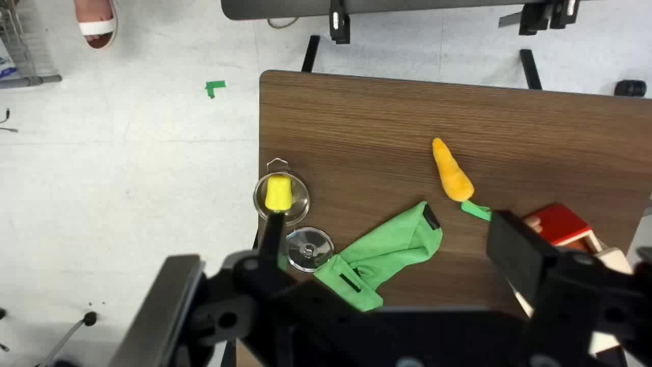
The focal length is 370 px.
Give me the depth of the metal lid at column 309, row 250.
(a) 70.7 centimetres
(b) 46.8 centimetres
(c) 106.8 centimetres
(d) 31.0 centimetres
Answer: (a) 70.7 centimetres
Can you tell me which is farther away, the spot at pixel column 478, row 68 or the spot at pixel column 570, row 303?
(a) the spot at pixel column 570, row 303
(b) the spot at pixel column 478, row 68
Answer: (b) the spot at pixel column 478, row 68
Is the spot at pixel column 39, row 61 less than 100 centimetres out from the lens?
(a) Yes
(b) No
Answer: (b) No
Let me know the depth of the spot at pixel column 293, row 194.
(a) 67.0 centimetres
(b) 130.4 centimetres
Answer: (a) 67.0 centimetres
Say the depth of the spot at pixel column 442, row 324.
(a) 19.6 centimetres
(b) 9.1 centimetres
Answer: (b) 9.1 centimetres
